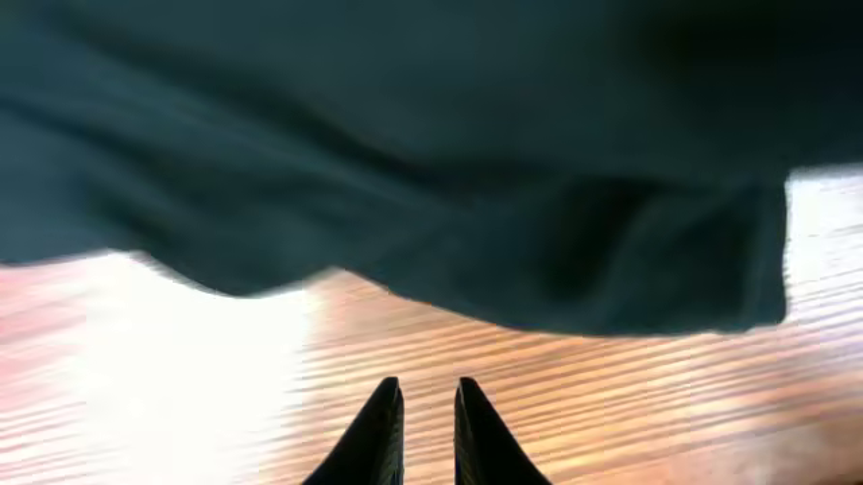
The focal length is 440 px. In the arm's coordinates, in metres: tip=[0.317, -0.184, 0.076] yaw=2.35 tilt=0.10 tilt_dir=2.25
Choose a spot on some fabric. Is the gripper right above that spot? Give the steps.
Fabric: pixel (522, 155)
Going straight down, the gripper lands at: (409, 230)
Offset right in the image: about 0.042 m
Offset up in the image: about 0.029 m
Image right, in the arm's axes = (cos(yaw), sin(yaw)) = (cos(2.35), sin(2.35)) = (-0.703, 0.711)
Image up, in the arm's axes = (-sin(yaw), cos(yaw)) = (-0.711, -0.703)
Move = offset right * image right + offset up * image up = 0.042 * (-0.703, 0.711) + 0.029 * (-0.711, -0.703) = (-0.050, 0.009) m
Goal = tip + move = (0.317, -0.184) + (-0.050, 0.009) = (0.267, -0.175) m
Length of the move = sqrt((-0.050)^2 + 0.009^2) = 0.051 m
Lined up (within 0.02 m)? 0.051 >= 0.02, so no
